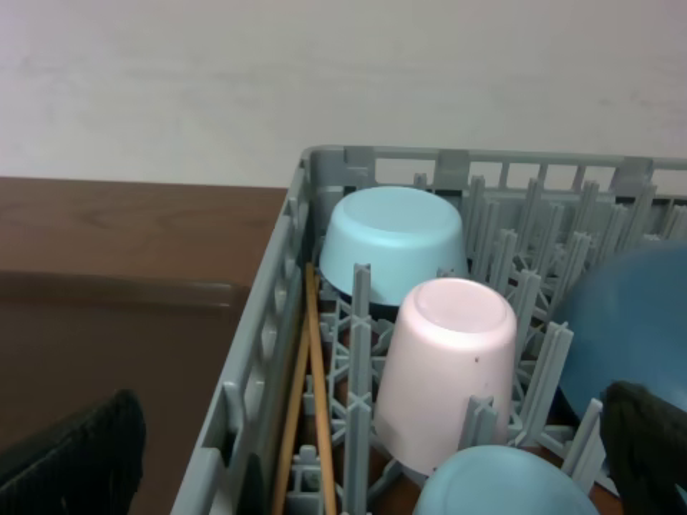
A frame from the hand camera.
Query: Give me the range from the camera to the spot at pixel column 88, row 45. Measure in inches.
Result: 21.9 in.
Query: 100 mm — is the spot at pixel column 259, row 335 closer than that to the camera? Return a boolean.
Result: False
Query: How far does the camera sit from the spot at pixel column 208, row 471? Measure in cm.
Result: 16.0 cm.
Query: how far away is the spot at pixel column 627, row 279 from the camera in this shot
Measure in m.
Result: 0.259 m.
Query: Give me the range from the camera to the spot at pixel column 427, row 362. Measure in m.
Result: 0.213 m.
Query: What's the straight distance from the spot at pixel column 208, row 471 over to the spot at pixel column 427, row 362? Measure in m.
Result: 0.103 m.
